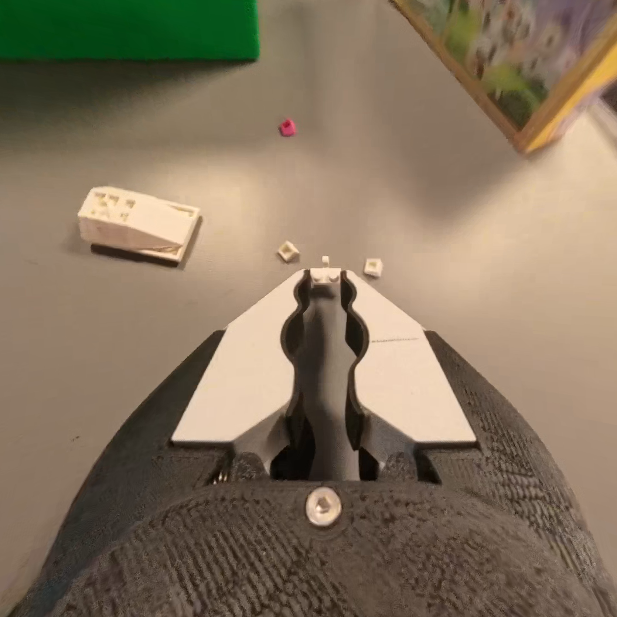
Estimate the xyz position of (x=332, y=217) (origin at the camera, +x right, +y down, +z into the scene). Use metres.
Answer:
(0.015, -0.055, 0.173)

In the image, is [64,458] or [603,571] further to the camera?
[64,458]

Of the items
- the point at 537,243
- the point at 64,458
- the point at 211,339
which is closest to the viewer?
the point at 211,339

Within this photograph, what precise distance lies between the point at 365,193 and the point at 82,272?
0.16 meters

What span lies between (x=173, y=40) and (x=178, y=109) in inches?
1.72

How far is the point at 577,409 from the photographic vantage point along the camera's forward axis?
14.5 cm

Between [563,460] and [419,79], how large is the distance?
256 millimetres

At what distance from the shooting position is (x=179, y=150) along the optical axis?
0.18m

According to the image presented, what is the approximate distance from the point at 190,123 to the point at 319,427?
0.20m

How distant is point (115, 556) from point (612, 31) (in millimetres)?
257

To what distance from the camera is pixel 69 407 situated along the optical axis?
0.14m

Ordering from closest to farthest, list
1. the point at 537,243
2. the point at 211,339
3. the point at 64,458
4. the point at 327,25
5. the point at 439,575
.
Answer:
the point at 439,575 < the point at 211,339 < the point at 64,458 < the point at 537,243 < the point at 327,25

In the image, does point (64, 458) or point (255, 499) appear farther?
point (64, 458)

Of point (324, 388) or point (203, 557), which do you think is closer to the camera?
point (203, 557)

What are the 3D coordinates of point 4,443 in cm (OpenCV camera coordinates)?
(-12.4, 5.5, 13.2)

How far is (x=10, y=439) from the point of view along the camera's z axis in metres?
0.13

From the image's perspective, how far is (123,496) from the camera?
0.06 metres

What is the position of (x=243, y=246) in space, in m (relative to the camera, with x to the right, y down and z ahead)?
(-0.035, -0.035, 0.165)

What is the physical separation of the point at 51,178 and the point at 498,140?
27.9 cm

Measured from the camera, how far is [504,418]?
6.7cm

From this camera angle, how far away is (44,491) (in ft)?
0.42

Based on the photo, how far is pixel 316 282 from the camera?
6.04 inches

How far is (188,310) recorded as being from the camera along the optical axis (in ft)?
0.50
